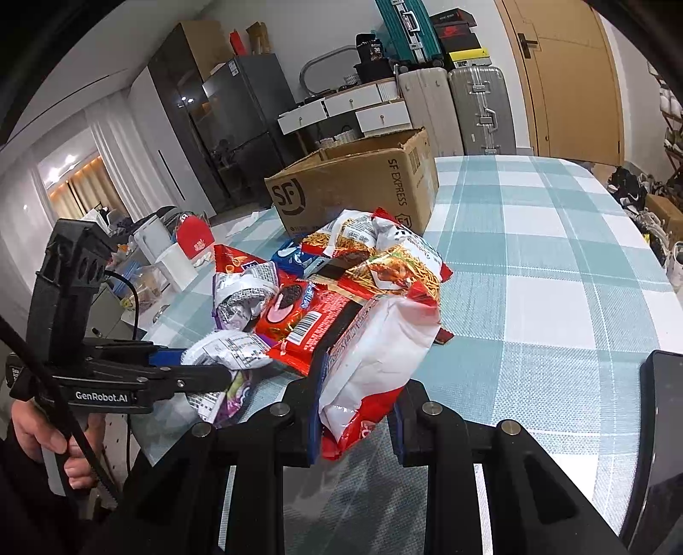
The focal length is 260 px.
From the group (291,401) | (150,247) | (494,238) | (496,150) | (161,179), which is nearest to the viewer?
(291,401)

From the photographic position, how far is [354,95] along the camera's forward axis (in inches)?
63.37

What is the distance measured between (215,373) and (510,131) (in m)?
2.09

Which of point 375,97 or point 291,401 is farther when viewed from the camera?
point 375,97

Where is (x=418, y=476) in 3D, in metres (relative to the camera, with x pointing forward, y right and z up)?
(0.127, 0.039, -0.109)

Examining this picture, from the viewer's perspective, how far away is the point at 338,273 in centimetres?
27.9

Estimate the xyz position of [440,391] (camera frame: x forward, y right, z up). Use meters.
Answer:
(0.166, 0.060, -0.067)

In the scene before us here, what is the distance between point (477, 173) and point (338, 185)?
0.31 meters

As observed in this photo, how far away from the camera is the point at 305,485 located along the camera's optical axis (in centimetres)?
14.1

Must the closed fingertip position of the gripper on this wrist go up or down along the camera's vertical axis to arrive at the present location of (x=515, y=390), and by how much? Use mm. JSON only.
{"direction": "down", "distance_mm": 28}

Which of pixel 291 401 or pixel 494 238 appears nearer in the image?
pixel 291 401

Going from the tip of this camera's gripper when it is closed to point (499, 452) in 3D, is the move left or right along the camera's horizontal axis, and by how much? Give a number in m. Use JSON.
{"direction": "right", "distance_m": 0.041}

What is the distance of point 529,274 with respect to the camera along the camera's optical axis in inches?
8.46

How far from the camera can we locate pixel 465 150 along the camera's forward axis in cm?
162.2

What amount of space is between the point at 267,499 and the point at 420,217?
0.990 ft

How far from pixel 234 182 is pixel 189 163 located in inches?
38.59

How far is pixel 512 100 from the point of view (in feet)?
4.84

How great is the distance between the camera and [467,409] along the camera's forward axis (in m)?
0.15

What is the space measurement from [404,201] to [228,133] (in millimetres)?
2849

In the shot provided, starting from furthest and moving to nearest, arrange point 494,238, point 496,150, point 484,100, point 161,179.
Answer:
point 161,179
point 496,150
point 484,100
point 494,238

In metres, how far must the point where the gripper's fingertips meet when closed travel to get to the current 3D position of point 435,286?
0.10

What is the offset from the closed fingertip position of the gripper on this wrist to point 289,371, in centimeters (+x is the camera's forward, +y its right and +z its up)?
(9.4, -5.8, -3.2)

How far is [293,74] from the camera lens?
200.2 cm

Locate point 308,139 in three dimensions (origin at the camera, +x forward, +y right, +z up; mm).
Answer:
(2139, -425, 1471)

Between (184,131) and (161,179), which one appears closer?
(184,131)

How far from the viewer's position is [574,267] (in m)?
0.20

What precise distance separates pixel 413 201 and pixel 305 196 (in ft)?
0.49
